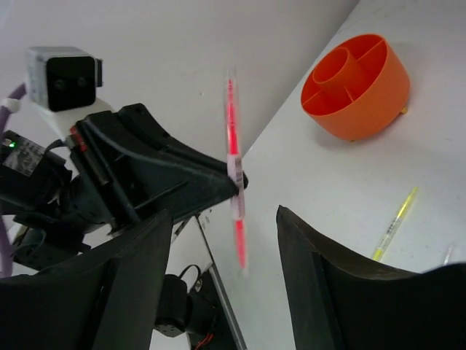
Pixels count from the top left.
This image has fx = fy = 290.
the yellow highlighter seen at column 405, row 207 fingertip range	313 millimeters
